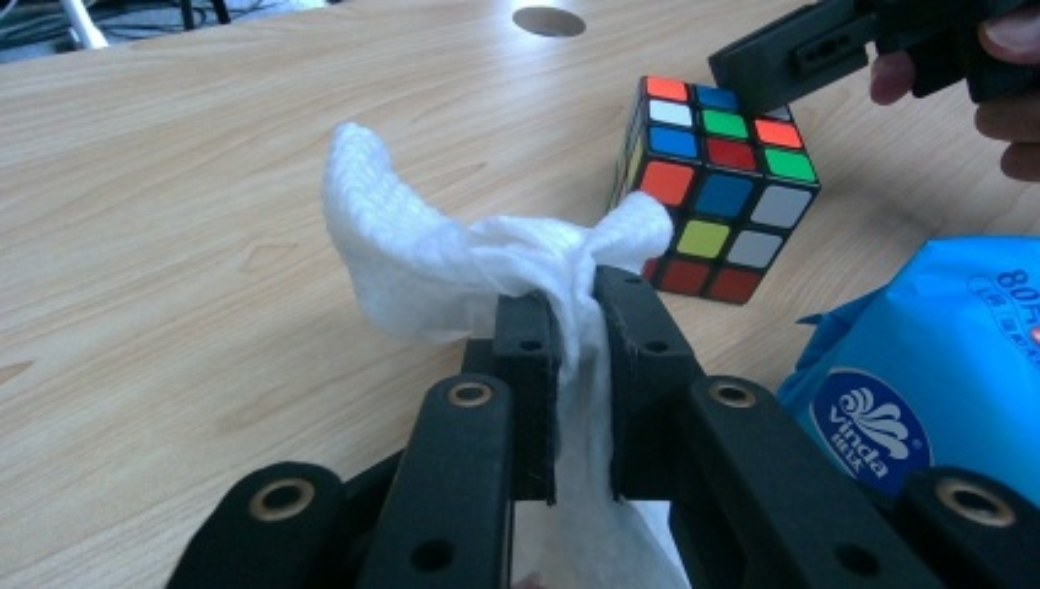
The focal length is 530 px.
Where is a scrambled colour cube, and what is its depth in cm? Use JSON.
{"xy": [717, 185], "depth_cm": 16.6}
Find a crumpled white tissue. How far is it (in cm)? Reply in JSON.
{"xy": [418, 246], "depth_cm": 11.2}
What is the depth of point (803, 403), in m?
0.149
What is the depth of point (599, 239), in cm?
11.5
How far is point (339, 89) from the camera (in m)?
0.275
